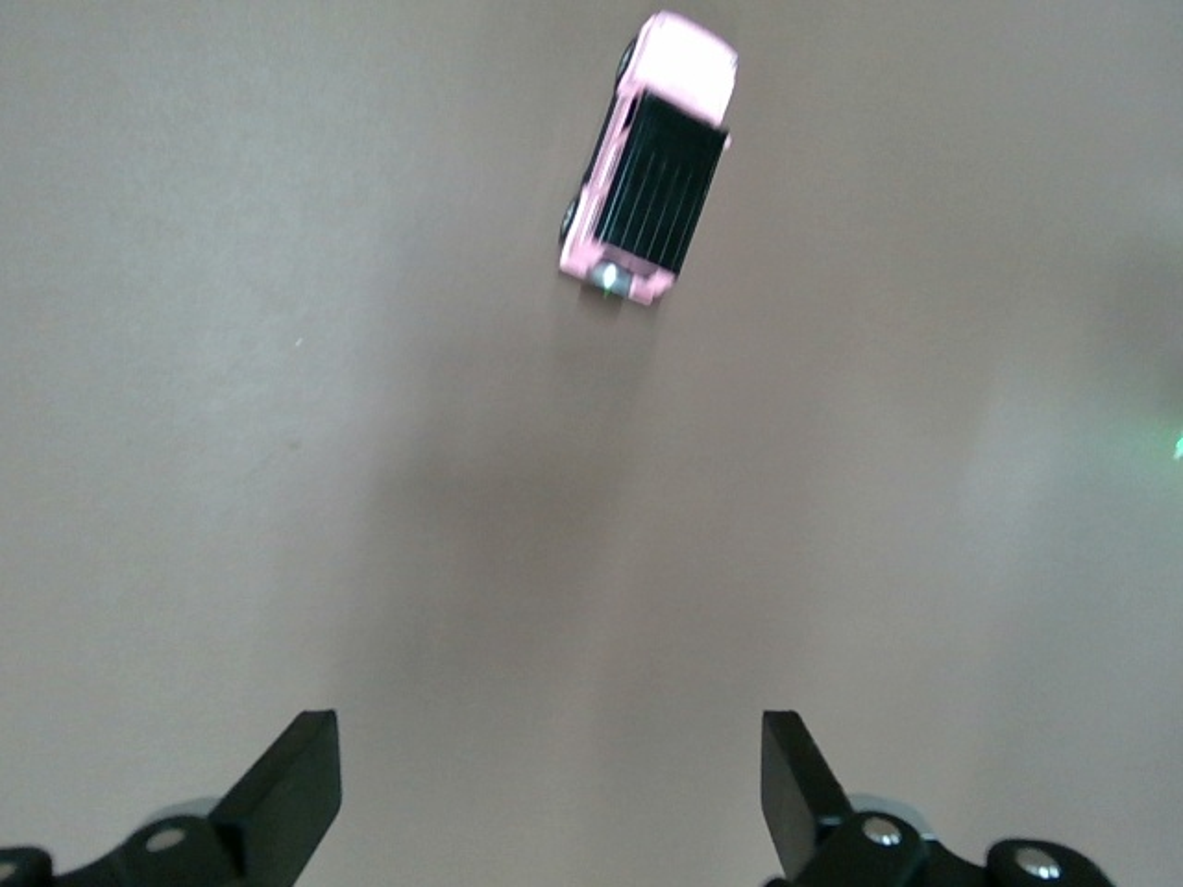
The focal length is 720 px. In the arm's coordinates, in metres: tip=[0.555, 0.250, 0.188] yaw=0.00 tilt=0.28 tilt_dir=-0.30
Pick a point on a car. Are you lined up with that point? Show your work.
Car: at (631, 220)
Where the gripper would land: (471, 518)
Error right in the image ≈ 0.072 m
Error up in the image ≈ 0.135 m
Image right, in the arm's axes = (cos(yaw), sin(yaw)) = (cos(0.00), sin(0.00)) = (1.000, 0.000)
Image up, in the arm's axes = (-sin(yaw), cos(yaw)) = (0.000, 1.000)
Move = error right * image right + error up * image up = 0.072 * (1.000, 0.000) + 0.135 * (0.000, 1.000) = (0.072, 0.135) m
Goal = tip + move = (0.555, 0.250) + (0.072, 0.135) = (0.627, 0.385) m
Length of the move = sqrt(0.072^2 + 0.135^2) = 0.153 m
Lined up (within 0.02 m)? 0.153 >= 0.02, so no
